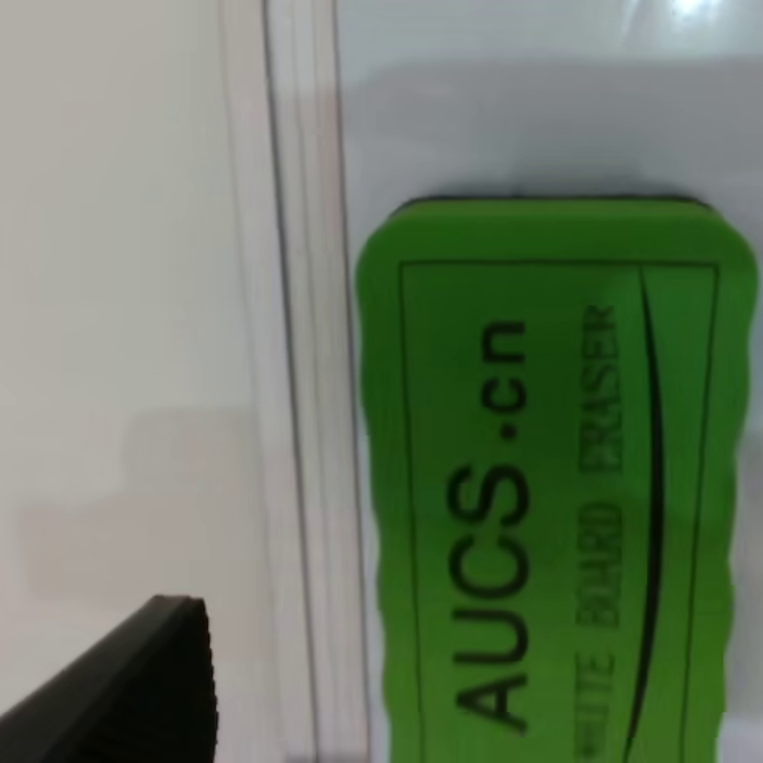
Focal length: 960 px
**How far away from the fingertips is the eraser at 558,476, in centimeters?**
Close to 3.9cm.

